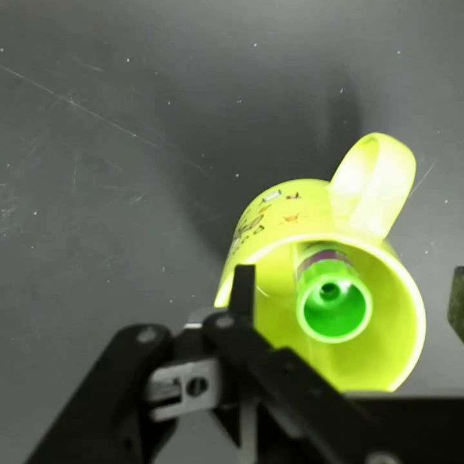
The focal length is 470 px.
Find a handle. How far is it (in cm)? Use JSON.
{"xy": [372, 181], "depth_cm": 18.7}
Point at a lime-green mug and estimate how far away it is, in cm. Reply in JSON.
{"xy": [309, 213], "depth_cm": 20.0}
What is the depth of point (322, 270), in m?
0.18
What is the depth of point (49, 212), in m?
0.27
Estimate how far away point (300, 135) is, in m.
0.26
